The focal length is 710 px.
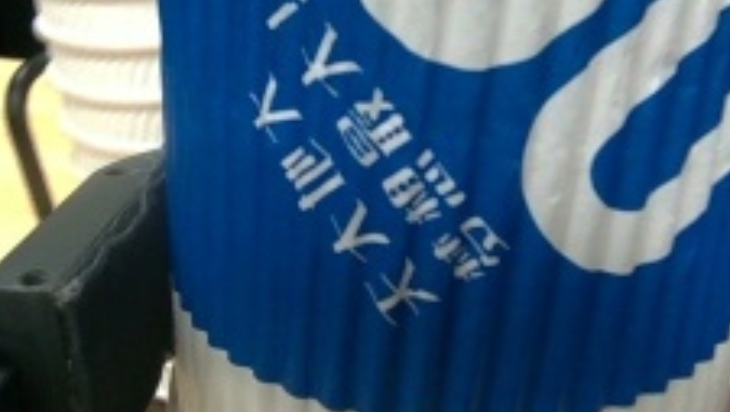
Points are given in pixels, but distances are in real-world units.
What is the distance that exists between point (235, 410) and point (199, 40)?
0.038 metres

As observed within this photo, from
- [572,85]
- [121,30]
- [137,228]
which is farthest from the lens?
[121,30]

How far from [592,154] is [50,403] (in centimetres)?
5.6

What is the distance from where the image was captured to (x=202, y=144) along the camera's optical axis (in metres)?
0.066

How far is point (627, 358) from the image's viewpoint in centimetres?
6.6

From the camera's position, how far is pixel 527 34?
54 mm

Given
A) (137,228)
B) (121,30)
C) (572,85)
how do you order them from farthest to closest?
(121,30)
(137,228)
(572,85)

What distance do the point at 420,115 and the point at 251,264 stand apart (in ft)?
0.072

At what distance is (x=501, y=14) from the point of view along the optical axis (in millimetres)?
54

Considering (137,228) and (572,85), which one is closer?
(572,85)

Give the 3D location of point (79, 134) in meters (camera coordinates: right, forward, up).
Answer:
(-0.085, 0.211, 0.022)

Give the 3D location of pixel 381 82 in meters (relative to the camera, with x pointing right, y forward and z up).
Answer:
(0.001, 0.056, 0.010)

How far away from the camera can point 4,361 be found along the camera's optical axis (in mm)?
69

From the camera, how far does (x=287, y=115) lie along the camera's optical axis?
0.060 m

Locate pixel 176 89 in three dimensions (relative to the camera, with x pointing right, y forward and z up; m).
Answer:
(-0.018, 0.068, 0.011)

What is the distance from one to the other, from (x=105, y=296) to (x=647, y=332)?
0.173ft

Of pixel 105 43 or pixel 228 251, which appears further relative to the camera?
pixel 105 43

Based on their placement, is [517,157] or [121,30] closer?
[517,157]

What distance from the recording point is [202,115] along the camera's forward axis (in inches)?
2.57

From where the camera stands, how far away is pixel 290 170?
0.201 ft

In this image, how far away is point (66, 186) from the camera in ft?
1.369
